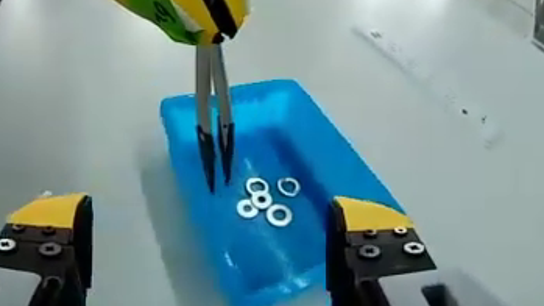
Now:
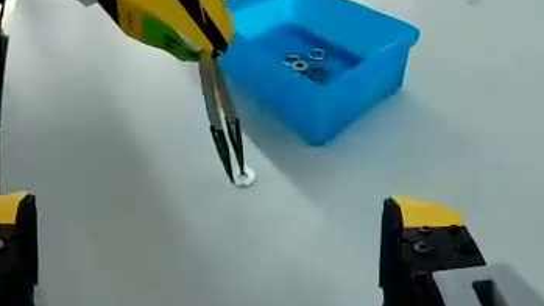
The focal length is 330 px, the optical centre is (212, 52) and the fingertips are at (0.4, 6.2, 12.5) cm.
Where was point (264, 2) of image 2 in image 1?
[256, 101]
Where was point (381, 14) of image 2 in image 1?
[365, 166]
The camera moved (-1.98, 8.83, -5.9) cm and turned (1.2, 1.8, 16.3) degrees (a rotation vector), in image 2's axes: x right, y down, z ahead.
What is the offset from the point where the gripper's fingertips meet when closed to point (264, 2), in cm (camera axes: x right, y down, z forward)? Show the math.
Same point in image 1: (256, 101)
Lens distortion: small
Corrected for the turn = (256, 101) rotated by (-1.2, -1.8, -16.3) degrees = (259, 95)
Parallax in y = 95 - 2 = 93 px
Pixels from centre = 95 - 52 = 43 px
Depth = (focal length * move down - pixels from centre * move ahead) / parallax = (330 * 8.83 - 43 * (-5.9)) / 93 = (2913.9 - (-253.7)) / 93 = 3167.6 / 93 = 34.1 cm
Right of the camera ≈ 5.4 cm
Down from the camera ≈ -5.3 cm
From the fingertips = (right, down, depth) - fingertips = (5.4, -5.3, 34.1) - (0.4, 6.2, 12.5) = (5.0, -11.5, 21.6) cm
Is that point where the fingertips would close? no
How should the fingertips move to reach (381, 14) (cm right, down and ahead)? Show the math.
Same point in image 1: (365, 166)
Lens distortion: too large to triangulate
Depth by eye ≈ 25.2 cm
Right of the camera ≈ 14.2 cm
Down from the camera ≈ -3.2 cm
From the fingertips = (right, down, depth) - fingertips = (14.2, -3.2, 25.2) - (0.4, 6.2, 12.5) = (13.8, -9.4, 12.7) cm
Is that point where the fingertips would close? no
